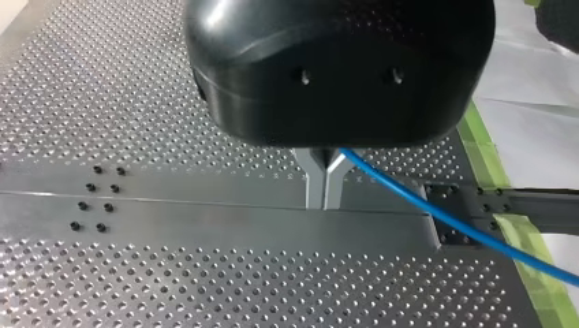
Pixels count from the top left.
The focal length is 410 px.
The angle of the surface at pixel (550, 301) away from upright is 89 degrees.
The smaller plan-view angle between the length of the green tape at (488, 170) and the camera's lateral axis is 89 degrees.
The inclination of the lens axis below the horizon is 47 degrees.
